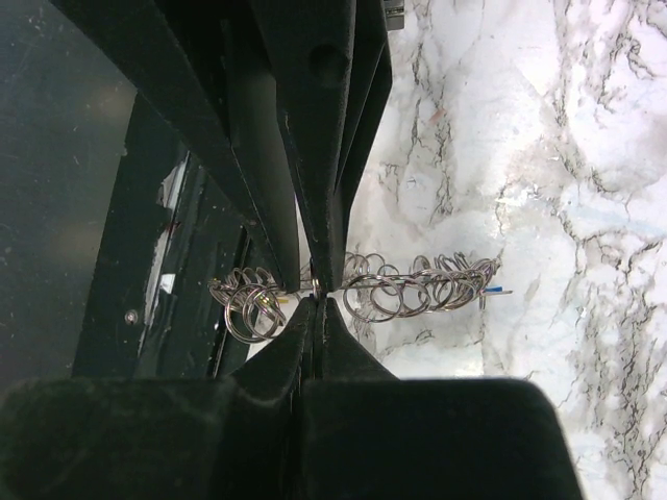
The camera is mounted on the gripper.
Prompt: Which of point [148, 190] and point [572, 399] is the camera farther from?
Response: point [148, 190]

Prompt: Which of point [429, 267] and point [99, 173] is the camera farther from?
Response: point [99, 173]

Prompt: Which of point [268, 182] and point [400, 251] is the camera farther from?
Response: point [400, 251]

Prompt: distance from point [429, 267] to point [99, 173], in mm? Digits only.
Response: 285

Prompt: Depth of point [503, 363] from the viewer, in mm? Digits only.
Response: 273

Prompt: Distance of point [503, 363] relative to point [268, 182], in mm? Digits only.
Response: 223

Prompt: how far between point [148, 190] and point [400, 251]
(in mm) Digits only.
Response: 211

